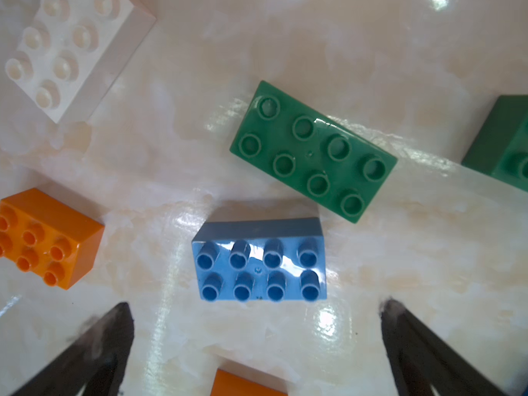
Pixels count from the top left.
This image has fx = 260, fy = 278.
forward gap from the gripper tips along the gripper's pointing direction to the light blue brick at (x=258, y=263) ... 3 cm
